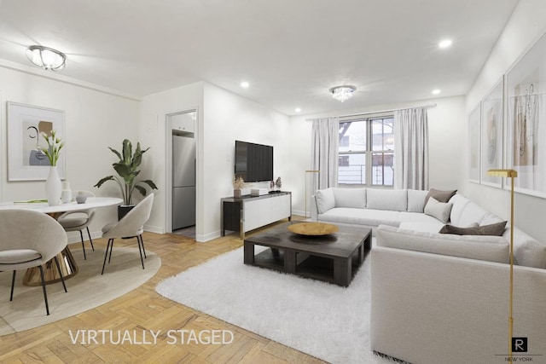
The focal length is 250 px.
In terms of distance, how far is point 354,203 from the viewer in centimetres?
482

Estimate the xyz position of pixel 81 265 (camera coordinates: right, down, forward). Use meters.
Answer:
(-2.22, 0.97, 2.94)

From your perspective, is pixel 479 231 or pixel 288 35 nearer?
pixel 479 231

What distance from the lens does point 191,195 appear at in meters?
5.07

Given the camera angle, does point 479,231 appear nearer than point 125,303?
Yes

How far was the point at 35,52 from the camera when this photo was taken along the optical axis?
9.32ft

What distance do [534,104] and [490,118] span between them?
1314 mm

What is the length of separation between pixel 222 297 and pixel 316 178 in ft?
14.0

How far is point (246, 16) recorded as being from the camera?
233 cm

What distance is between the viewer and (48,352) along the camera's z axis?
1.54 metres

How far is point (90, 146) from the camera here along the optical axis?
4121mm

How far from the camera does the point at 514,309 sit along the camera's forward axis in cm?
116

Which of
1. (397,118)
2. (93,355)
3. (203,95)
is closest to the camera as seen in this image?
(93,355)

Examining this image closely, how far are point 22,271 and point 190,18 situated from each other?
126 inches

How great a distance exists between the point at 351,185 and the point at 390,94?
2.10 m

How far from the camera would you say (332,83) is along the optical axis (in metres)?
4.07

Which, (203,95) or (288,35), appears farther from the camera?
(203,95)

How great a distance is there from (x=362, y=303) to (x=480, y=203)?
2.44 m

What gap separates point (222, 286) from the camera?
2377 millimetres

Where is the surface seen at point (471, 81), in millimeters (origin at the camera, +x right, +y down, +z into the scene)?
(3036, -1541, 3891)

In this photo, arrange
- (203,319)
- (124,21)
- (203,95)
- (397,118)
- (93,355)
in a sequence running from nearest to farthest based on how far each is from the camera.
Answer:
(93,355) → (203,319) → (124,21) → (203,95) → (397,118)

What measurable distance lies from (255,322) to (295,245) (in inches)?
36.9

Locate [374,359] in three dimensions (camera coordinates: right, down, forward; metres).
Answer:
(0.58, 1.02, 1.45)
